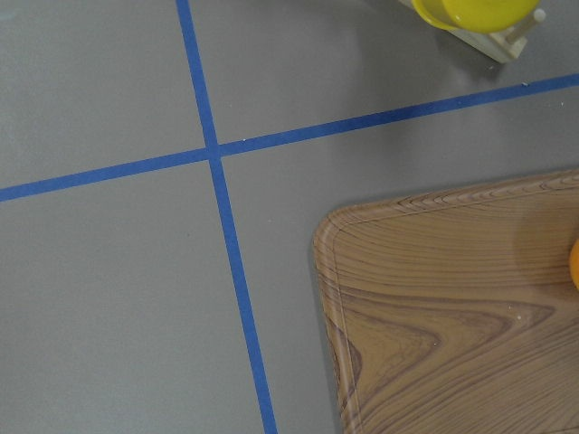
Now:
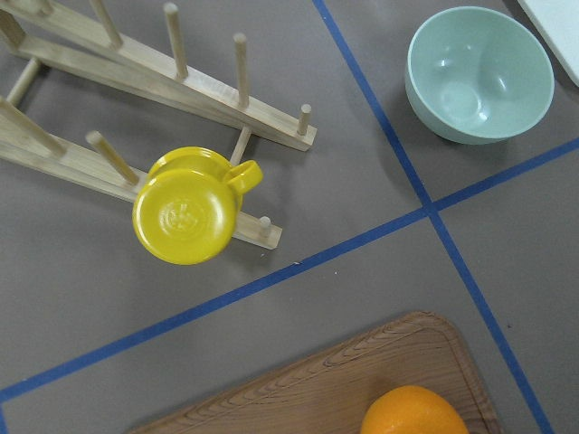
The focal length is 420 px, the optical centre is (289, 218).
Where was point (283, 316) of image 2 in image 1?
[501, 134]
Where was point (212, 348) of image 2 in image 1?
[428, 151]
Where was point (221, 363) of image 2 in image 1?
[435, 166]
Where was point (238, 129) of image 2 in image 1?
out of view
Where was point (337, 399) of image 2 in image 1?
[543, 217]
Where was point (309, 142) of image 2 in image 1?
out of view
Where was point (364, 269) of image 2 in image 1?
out of view
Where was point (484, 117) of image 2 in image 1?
out of view
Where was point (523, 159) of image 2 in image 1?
out of view
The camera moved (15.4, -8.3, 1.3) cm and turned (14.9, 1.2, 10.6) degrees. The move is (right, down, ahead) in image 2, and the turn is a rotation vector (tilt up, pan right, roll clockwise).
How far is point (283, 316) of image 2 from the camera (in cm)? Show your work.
Match in image 1: (501, 134)
Lens distortion: small
Corrected for the turn = (501, 134) rotated by (-14.9, -1.2, -10.6) degrees = (476, 209)
Shift in x = 476 - 283 = 193 px
Pixels from centre = 476 - 289 = 187 px
Depth = (focal length * move right - pixels from centre * move ahead) / shift = (420 * 15.4 - 187 * 1.3) / 193 = (6468 - 243.1) / 193 = 6224.9 / 193 = 32.3 cm
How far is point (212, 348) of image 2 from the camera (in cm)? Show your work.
Match in image 1: (428, 151)
Lens distortion: small
Corrected for the turn = (428, 151) rotated by (-14.9, -1.2, -10.6) degrees = (412, 237)
Shift in x = 412 - 212 = 200 px
Pixels from centre = 412 - 289 = 123 px
Depth = (focal length * move right - pixels from centre * move ahead) / shift = (420 * 15.4 - 123 * 1.3) / 200 = (6468 - 159.9) / 200 = 6308.1 / 200 = 31.5 cm
